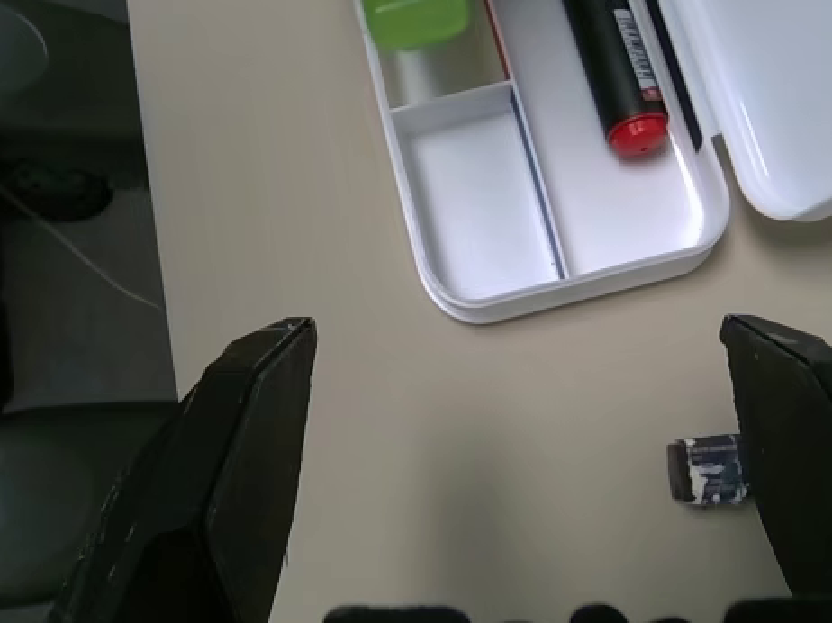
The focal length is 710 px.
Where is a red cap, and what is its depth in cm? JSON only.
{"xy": [642, 132], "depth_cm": 19.8}
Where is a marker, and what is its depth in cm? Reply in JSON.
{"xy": [622, 78], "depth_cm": 19.9}
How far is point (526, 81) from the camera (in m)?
0.212
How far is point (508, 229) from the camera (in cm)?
20.3
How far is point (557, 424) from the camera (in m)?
0.192
